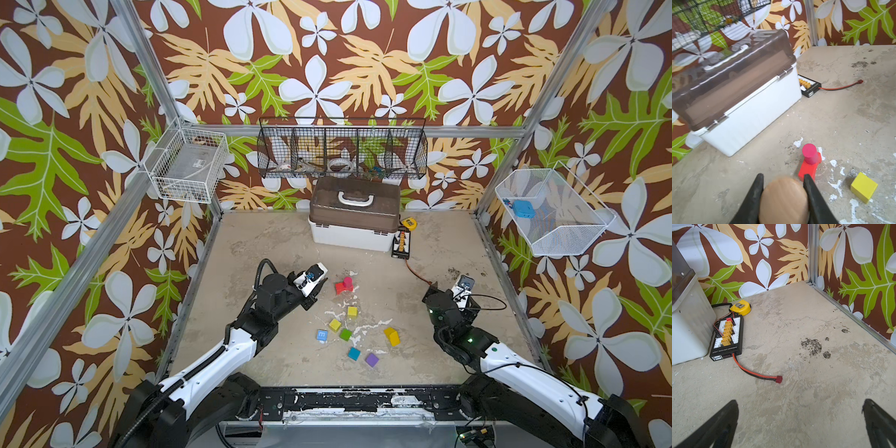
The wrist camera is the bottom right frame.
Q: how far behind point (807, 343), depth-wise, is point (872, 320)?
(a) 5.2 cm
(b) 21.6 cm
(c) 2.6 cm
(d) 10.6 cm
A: a
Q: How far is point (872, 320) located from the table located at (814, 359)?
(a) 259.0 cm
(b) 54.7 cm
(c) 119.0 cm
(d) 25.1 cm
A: d
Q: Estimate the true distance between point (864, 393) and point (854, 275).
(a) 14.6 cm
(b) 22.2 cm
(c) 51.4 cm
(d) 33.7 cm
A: d
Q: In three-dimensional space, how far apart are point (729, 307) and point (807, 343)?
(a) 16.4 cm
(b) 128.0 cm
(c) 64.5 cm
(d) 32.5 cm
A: d
